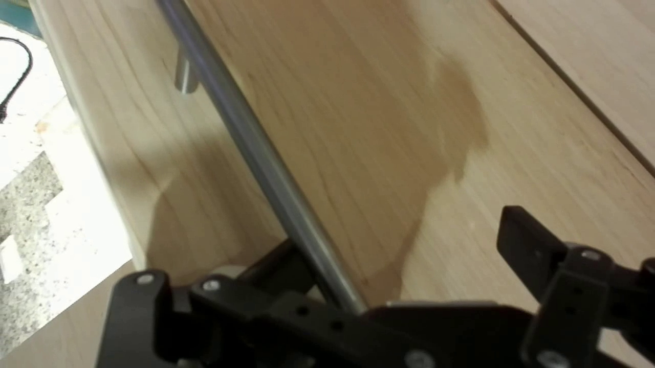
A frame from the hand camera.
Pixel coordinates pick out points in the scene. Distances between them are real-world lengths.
Q: I'd like to know the distance between the spot at (28, 111) and the spot at (629, 60).
A: 118.5 centimetres
Q: Depth reading at the spot at (100, 267)?
A: 95.2 centimetres
Q: Of the spot at (75, 208) and the spot at (384, 176), which has the smaller depth?
A: the spot at (384, 176)
